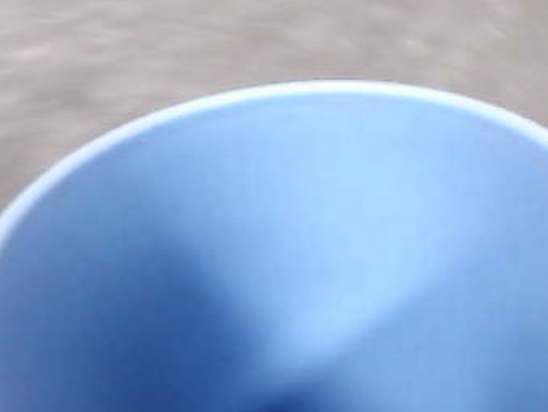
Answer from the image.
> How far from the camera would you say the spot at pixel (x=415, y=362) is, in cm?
Approximately 12.6cm
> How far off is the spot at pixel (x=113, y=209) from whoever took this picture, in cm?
Approximately 10.8cm
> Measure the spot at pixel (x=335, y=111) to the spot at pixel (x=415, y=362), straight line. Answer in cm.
Approximately 4.7cm
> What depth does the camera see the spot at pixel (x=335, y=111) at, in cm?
Approximately 11.3cm
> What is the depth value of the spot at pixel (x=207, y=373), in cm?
Approximately 12.7cm
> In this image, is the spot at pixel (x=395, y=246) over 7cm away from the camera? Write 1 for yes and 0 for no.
1
